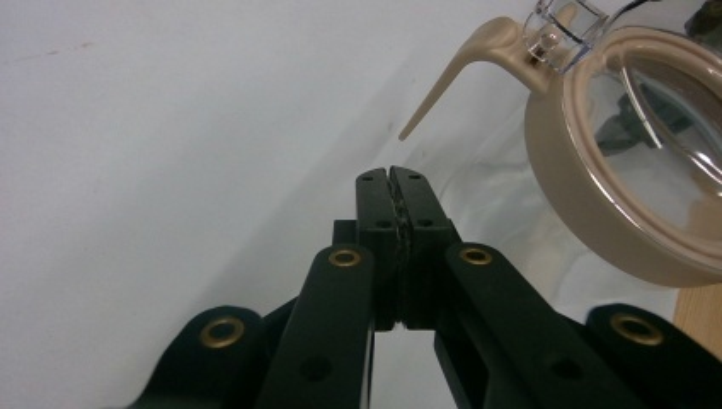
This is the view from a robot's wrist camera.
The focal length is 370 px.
Q1. How far into the scene is the tan lid @ (596, 205), counting from the camera, in inches? Round it.
A1. approximately 4 in

Q2. How far is the clasp lever @ (460, 69) to the point at (91, 45), in inches? Round it.
A2. approximately 7 in

Q3. Relative to the camera, is the clasp lever @ (460, 69) farther off than the point at (91, 45)? Reply YES or NO.
A3. NO

Q4. Report the depth value at the point at (181, 142). I need it in inches. Round it.
A4. approximately 7 in

Q5. So how far away from us is the point at (595, 167) in this picture, in inches? Round it.
A5. approximately 4 in

Q6. Depth of the point at (16, 237) from the viewer, in inches? Round it.
A6. approximately 6 in

Q7. Find the distance between the point at (680, 79) and the camera. I need it in inches. Round it.
A7. approximately 5 in

